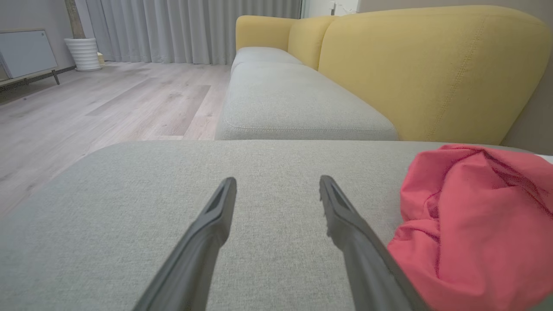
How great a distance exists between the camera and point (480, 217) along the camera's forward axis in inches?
6.90

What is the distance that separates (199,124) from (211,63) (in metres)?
2.51

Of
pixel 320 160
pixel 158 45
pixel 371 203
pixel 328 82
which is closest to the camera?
pixel 371 203

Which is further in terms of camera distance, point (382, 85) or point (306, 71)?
point (306, 71)

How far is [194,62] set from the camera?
3.39m

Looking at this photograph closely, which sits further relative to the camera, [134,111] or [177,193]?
[134,111]

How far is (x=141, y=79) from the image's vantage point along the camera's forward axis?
232.4cm

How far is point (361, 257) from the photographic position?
0.07 metres

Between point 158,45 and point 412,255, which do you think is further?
point 158,45

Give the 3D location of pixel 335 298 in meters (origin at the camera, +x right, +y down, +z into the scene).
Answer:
(0.050, 0.114, 0.178)

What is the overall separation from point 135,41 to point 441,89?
403.7 centimetres

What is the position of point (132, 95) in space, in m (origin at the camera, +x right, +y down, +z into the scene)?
(-1.271, -0.617, 1.828)

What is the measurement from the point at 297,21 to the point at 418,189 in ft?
8.57

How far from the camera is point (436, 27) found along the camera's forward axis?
58.4 cm

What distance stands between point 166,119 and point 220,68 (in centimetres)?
205.6

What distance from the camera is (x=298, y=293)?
179 millimetres

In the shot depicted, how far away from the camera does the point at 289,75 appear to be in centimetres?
103.7

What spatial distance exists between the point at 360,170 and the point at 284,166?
0.12 metres

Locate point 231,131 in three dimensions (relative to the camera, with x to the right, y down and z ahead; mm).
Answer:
(-125, -93, 585)

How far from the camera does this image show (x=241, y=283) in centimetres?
18.4

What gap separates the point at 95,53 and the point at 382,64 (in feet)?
11.04

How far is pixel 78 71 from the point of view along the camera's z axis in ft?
8.27

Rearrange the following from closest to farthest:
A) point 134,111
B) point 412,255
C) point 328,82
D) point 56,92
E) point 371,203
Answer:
point 412,255 → point 371,203 → point 328,82 → point 134,111 → point 56,92
